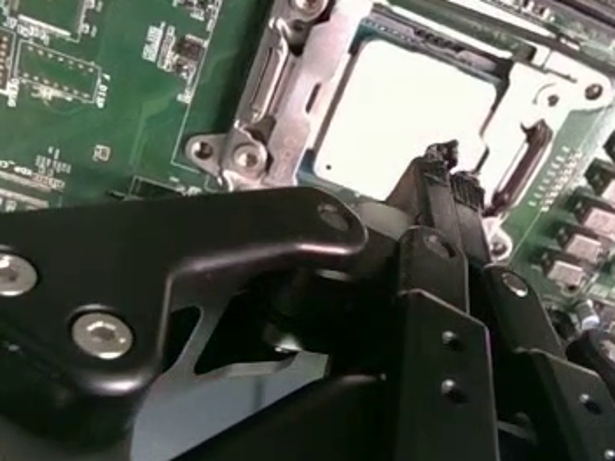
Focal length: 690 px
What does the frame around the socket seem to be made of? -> metal
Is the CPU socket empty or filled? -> filled
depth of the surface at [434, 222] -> 5.3 inches.
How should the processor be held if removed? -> gently, by its edges
